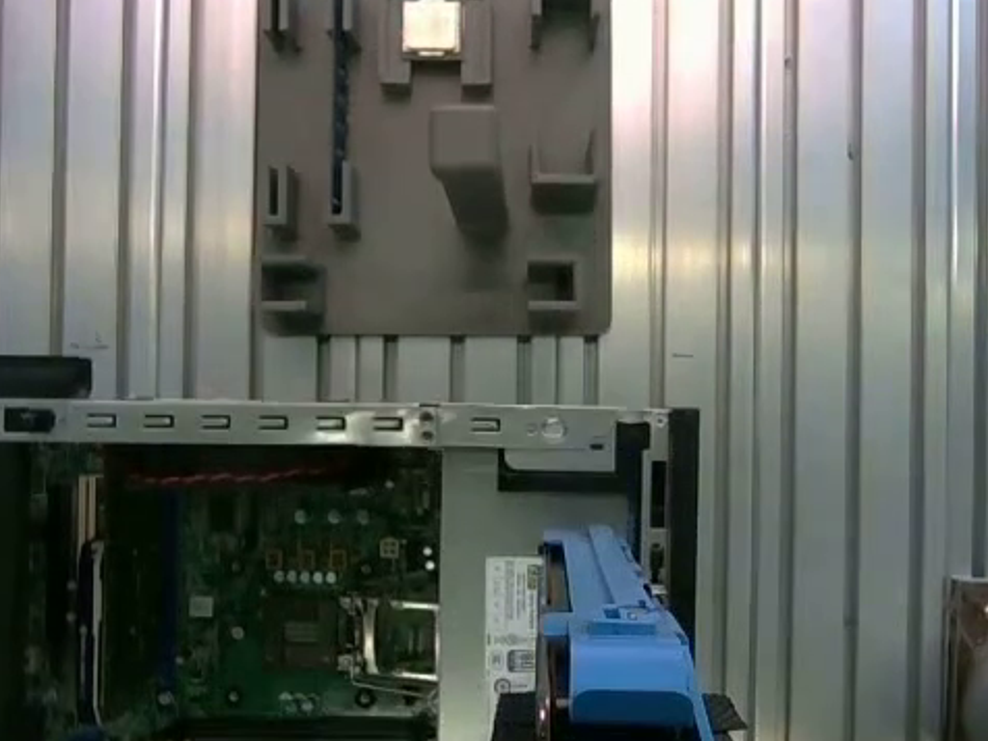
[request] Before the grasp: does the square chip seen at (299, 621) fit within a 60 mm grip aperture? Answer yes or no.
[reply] Yes
